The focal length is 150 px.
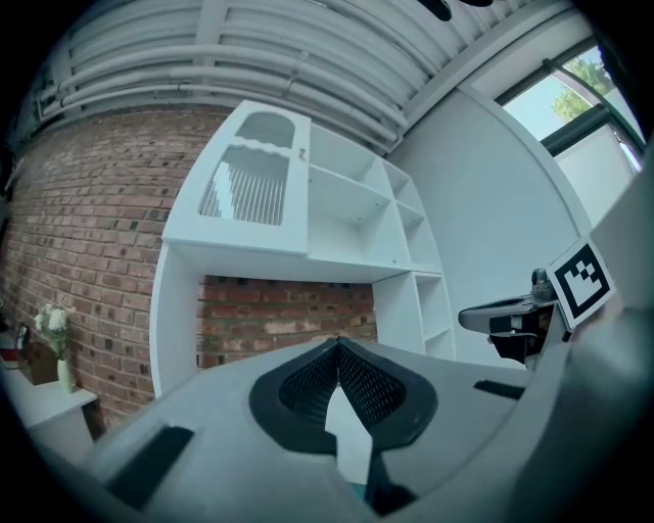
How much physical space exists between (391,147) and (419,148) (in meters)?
0.256

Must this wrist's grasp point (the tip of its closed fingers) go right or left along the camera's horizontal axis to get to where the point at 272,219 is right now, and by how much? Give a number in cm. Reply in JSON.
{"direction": "left", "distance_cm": 13.8}

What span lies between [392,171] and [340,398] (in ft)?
3.746

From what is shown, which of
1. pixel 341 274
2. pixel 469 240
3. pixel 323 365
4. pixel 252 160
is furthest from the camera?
pixel 469 240

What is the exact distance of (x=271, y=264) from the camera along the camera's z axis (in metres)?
0.365

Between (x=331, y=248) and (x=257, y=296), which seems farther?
(x=331, y=248)

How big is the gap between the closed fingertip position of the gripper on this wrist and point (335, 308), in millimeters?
581

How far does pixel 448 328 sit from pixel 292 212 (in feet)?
2.505

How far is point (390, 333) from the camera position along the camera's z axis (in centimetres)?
57.6

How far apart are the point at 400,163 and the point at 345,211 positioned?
1.156 metres

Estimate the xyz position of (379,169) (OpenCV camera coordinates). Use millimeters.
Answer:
(242, -468, 698)

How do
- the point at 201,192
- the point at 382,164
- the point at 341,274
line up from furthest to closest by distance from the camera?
1. the point at 382,164
2. the point at 341,274
3. the point at 201,192

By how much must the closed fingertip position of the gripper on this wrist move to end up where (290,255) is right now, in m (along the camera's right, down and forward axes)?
(-0.095, -0.065, 0.211)

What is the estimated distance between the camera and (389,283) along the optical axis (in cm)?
61.6

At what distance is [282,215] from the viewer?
0.330m

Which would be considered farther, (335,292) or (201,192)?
(335,292)

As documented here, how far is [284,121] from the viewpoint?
45.0cm

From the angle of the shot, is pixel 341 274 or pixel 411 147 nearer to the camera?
pixel 341 274

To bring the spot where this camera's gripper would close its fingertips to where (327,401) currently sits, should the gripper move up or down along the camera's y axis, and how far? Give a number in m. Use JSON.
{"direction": "down", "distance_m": 0.045}

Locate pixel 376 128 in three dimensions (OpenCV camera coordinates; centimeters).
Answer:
(36.9, -110.0, 101.8)

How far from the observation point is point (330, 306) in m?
0.659

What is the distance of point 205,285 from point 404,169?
5.597ft

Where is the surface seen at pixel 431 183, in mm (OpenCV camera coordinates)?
(799, -624, 1036)

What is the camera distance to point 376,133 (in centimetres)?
110.4

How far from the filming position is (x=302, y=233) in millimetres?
338

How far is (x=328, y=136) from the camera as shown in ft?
1.967

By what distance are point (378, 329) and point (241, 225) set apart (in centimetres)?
64.7
